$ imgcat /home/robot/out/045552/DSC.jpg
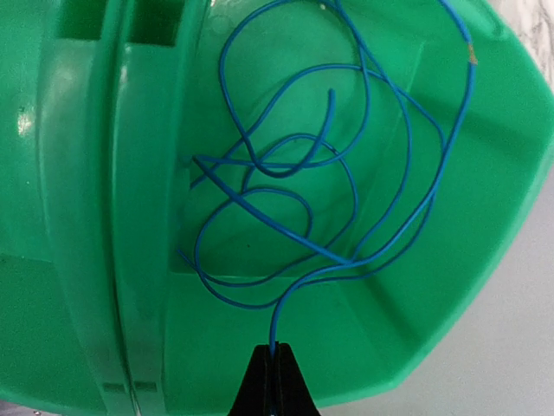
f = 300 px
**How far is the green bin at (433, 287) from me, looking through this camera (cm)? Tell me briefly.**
Maybe 10.6cm.

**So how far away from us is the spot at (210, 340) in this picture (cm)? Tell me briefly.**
Somewhere near 12.0cm.

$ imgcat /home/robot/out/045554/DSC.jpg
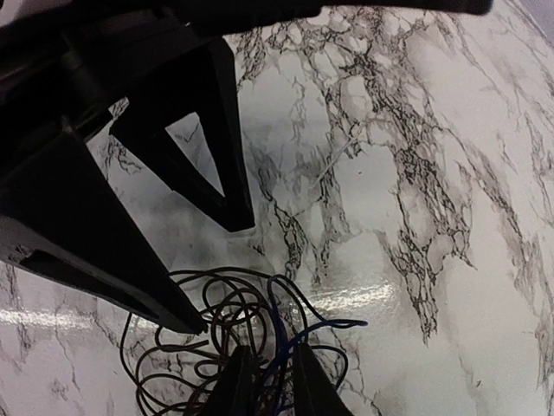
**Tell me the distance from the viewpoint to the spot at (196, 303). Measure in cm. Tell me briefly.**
The depth is 15.6cm.

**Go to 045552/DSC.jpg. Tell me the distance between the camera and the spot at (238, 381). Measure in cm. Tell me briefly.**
10.5cm or so.

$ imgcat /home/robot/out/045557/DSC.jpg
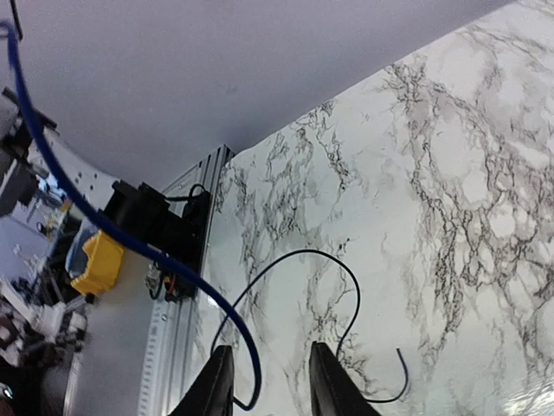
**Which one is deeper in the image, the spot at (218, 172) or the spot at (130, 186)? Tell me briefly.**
The spot at (218, 172) is more distant.

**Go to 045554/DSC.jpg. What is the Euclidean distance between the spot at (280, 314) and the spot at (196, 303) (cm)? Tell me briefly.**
The distance is about 4.7cm.

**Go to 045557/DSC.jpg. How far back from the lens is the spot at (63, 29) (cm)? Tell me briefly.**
It's roughly 38.5cm from the lens.

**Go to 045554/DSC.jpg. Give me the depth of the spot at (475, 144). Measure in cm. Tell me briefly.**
Looks like 18.2cm.

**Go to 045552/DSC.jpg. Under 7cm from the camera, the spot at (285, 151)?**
No.

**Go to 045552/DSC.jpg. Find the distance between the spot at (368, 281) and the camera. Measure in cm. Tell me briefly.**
Depth: 14.6cm.

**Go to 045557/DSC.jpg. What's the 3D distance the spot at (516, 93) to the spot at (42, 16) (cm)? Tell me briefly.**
Roughly 71.5cm.

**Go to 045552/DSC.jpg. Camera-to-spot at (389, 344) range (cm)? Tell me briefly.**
Close to 12.2cm.

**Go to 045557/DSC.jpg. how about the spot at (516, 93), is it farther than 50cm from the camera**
No.

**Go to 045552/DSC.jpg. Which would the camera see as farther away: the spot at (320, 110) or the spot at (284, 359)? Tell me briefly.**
That's the spot at (320, 110).

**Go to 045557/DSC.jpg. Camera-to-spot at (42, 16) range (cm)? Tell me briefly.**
Approximately 35.4cm.

